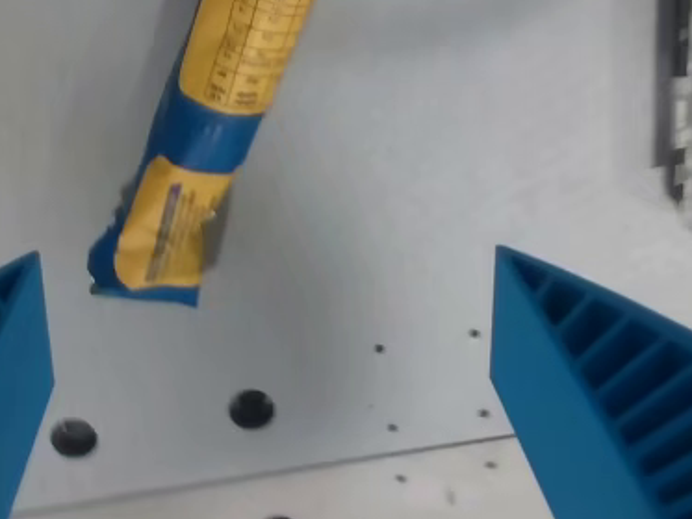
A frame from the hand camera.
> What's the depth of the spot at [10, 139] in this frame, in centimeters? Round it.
The spot at [10, 139] sits 38 centimeters from the camera.
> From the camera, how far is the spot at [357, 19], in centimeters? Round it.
The z-distance from the camera to the spot at [357, 19] is 37 centimeters.
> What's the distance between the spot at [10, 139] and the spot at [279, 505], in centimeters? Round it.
Measured in 3D, the distance from the spot at [10, 139] to the spot at [279, 505] is 18 centimeters.
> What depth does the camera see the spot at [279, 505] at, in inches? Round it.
From the viewpoint of this photo, the spot at [279, 505] is 18 inches away.
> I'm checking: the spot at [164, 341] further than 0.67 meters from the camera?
Nope
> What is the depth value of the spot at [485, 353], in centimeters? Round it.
The spot at [485, 353] has a depth from the camera of 43 centimeters.
